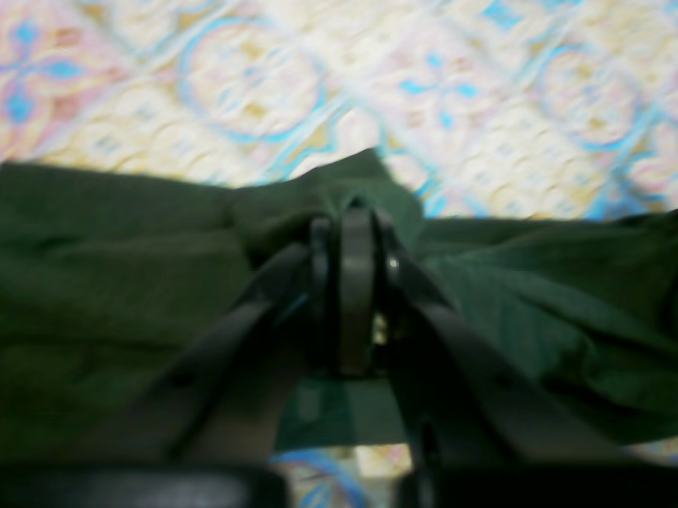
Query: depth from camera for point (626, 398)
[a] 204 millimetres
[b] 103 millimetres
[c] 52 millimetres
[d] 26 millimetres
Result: a
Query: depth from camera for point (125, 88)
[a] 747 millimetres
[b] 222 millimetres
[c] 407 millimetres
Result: b
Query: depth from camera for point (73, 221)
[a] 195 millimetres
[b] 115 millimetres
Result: a
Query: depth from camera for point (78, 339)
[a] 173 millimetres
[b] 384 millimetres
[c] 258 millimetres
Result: a
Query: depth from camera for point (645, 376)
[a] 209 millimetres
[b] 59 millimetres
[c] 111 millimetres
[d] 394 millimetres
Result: a
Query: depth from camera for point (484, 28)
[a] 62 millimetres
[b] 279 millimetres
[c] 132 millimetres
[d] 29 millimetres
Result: b
